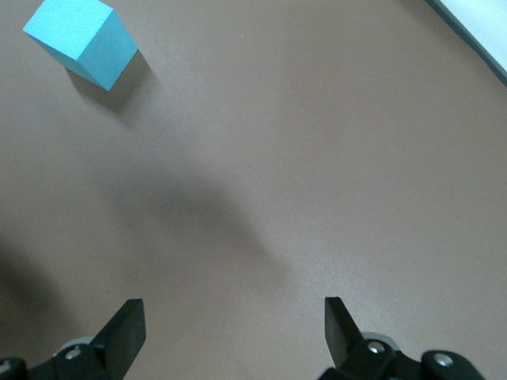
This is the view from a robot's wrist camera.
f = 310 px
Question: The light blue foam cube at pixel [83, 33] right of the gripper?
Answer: no

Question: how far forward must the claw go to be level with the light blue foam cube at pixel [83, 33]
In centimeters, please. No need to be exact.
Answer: 13 centimeters

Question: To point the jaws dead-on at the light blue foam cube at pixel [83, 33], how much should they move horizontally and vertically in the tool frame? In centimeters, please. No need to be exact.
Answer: left 14 centimeters / up 19 centimeters

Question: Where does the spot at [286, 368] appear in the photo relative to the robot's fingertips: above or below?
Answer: below

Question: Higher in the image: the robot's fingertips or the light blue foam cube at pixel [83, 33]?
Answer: the light blue foam cube at pixel [83, 33]

